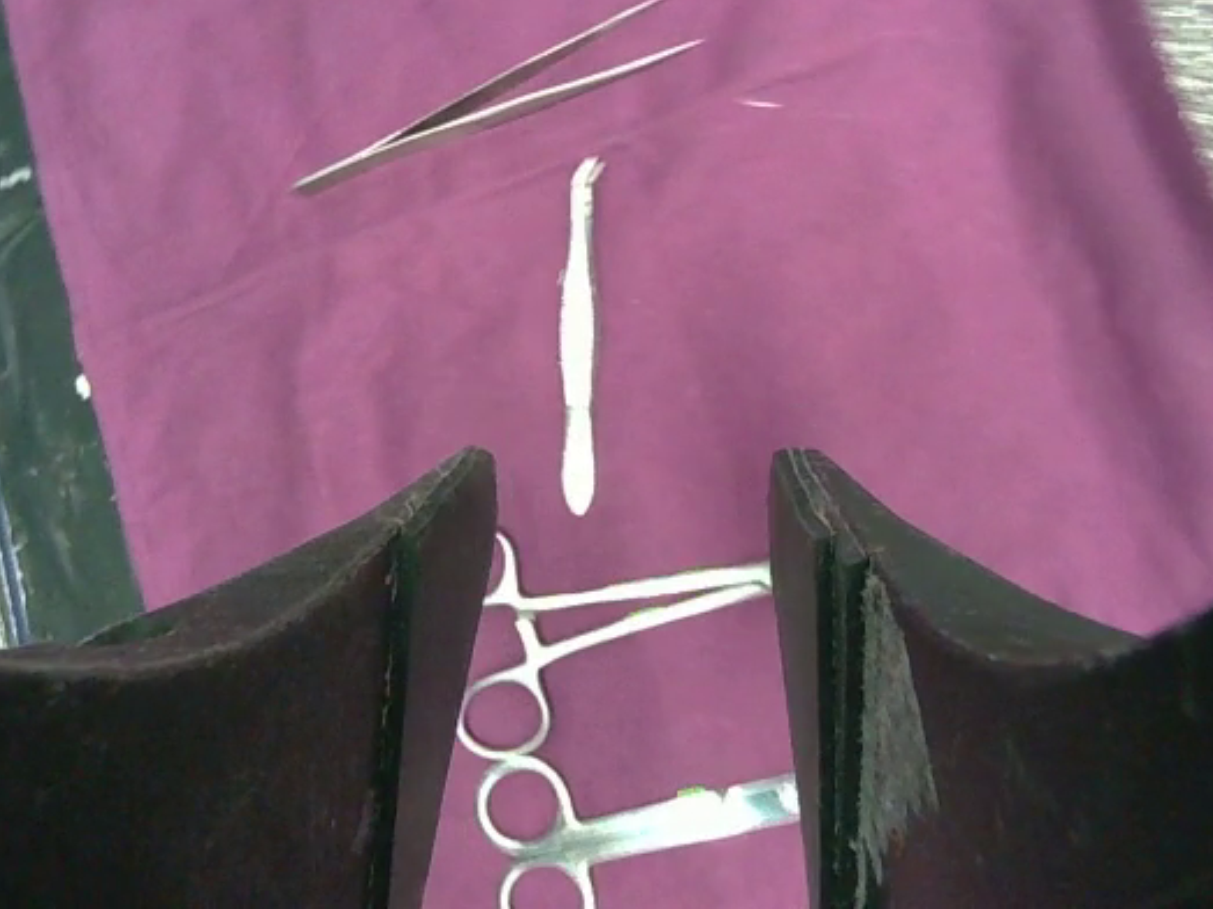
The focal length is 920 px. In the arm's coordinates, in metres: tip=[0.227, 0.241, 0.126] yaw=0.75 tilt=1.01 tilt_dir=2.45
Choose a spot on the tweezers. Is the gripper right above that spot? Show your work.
Tweezers: pixel (474, 110)
Where the gripper would land: (715, 465)
Gap right in the image ~ -0.073 m
Gap up in the image ~ 0.108 m
Image right, in the arm's axes = (cos(yaw), sin(yaw)) = (cos(0.75), sin(0.75)) = (0.732, 0.682)
Image up, in the arm's axes = (-sin(yaw), cos(yaw)) = (-0.682, 0.732)
Move = gap right * image right + gap up * image up = -0.073 * (0.732, 0.682) + 0.108 * (-0.682, 0.732) = (-0.127, 0.029) m
Goal = tip + move = (0.227, 0.241) + (-0.127, 0.029) = (0.100, 0.270) m
Length of the move = sqrt((-0.127)**2 + 0.029**2) = 0.130 m
Lined up (within 0.02 m)? 0.130 >= 0.02, so no
